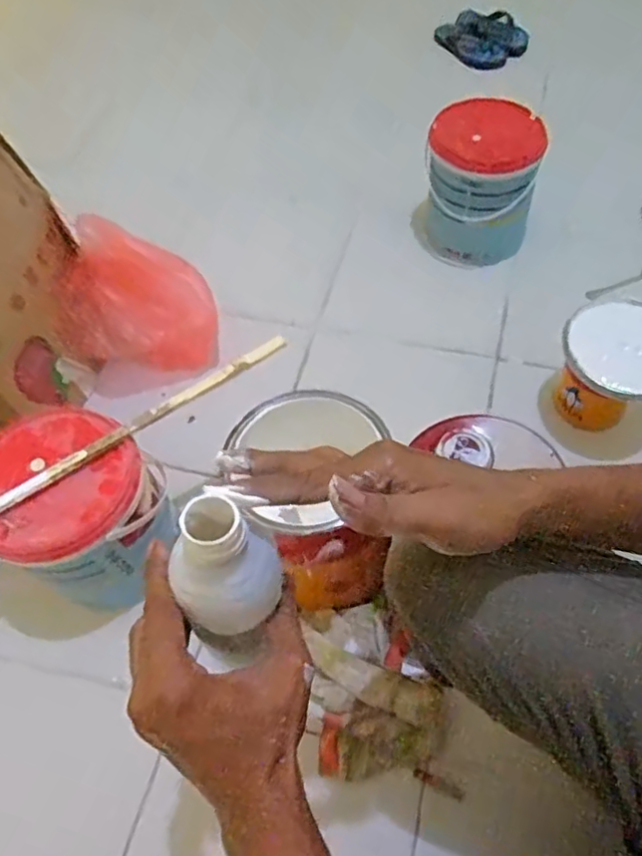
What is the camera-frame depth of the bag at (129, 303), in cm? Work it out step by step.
Edges: (59, 309), (217, 309)
True span across the line of sight ≈ 23.5 cm
Span in the image = 217 − 59 = 158 px
Focal length ≈ 620 px
Distance from the camera = focal length × true span ÷ span in the image = 620 × 23.5 ÷ 158 = 92.2 cm
